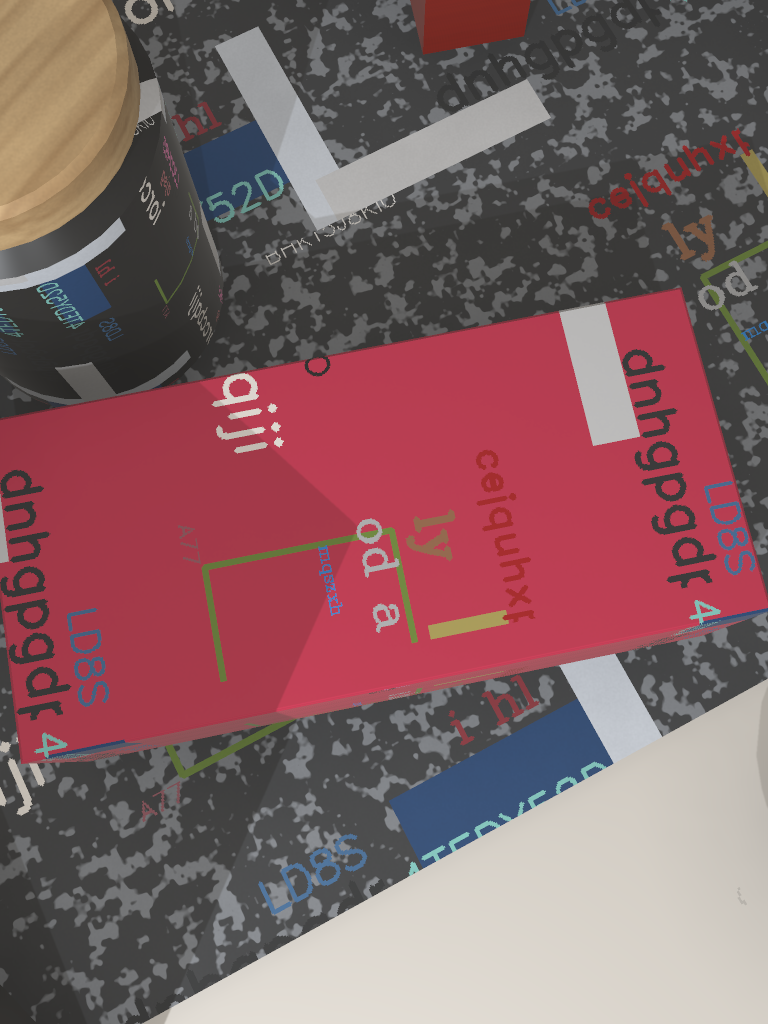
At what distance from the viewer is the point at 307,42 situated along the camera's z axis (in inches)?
14.32

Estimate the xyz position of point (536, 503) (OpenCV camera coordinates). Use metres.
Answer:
(0.038, -0.002, 0.265)

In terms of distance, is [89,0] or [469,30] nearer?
[89,0]

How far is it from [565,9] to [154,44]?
140 millimetres

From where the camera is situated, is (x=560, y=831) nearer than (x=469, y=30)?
Yes

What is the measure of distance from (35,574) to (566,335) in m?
0.145

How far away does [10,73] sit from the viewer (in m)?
0.227

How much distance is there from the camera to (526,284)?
344 mm

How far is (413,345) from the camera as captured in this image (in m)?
0.275

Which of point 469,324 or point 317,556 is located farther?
point 469,324

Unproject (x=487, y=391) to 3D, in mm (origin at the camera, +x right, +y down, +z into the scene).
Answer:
(26, -30, 272)

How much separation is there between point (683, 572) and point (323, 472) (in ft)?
0.300

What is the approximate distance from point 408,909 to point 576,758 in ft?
0.212

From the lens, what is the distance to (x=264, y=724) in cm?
30.8

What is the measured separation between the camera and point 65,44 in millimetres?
228

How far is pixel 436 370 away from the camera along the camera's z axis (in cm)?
27.3

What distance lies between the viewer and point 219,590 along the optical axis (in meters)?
0.261

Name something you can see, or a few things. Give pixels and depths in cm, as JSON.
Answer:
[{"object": "box", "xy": [365, 528], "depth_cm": 26.4}]
